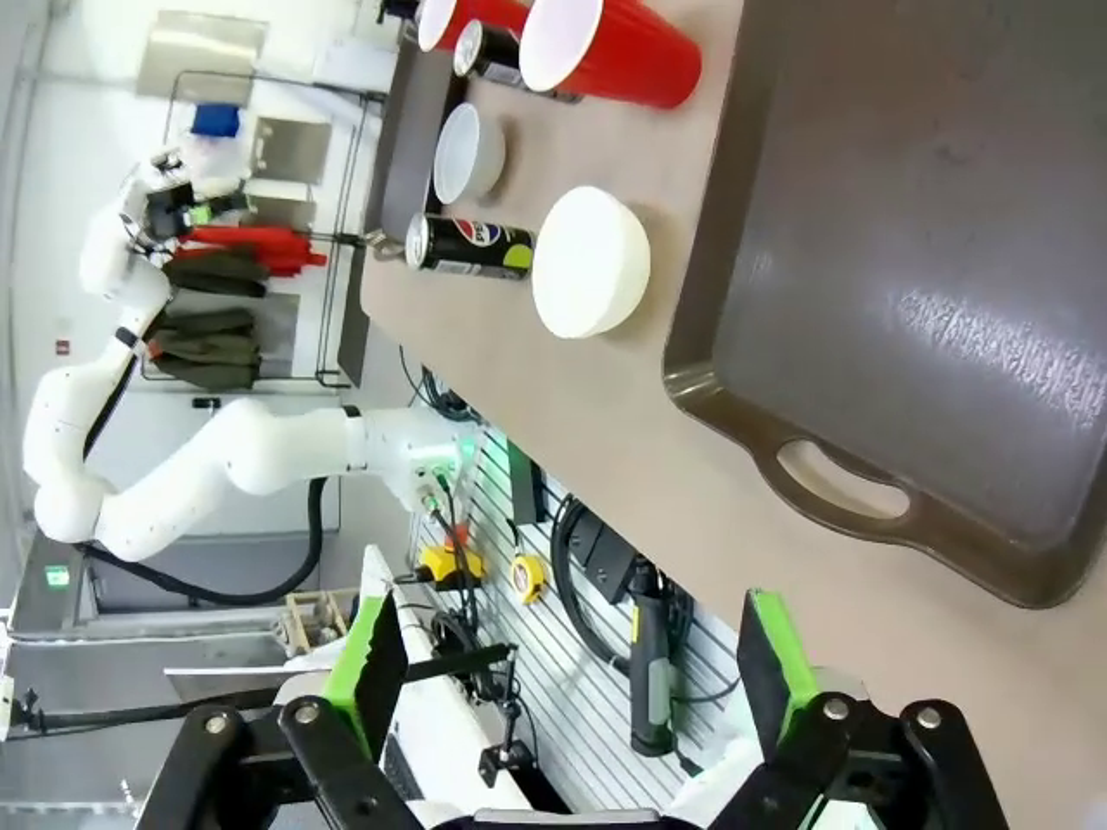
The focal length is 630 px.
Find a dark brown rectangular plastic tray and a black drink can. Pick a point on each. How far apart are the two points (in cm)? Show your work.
Dark brown rectangular plastic tray: at (893, 303), depth ≈ 29.0 cm
Black drink can: at (452, 246), depth ≈ 54.2 cm
Offset in the image plane ≈ 28.6 cm
Depth offset = 54.2 − 29.0 = 25.2 cm
Distance = √(offset in the image plane² + depth offset²) = √(28.6² + 25.2²) = 38.1 cm
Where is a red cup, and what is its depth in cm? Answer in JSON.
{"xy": [616, 51], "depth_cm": 35.1}
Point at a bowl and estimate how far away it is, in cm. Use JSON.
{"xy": [471, 154], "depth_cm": 63.8}
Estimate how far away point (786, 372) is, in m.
0.35
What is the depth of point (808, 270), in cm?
33.4
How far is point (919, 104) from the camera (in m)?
0.26
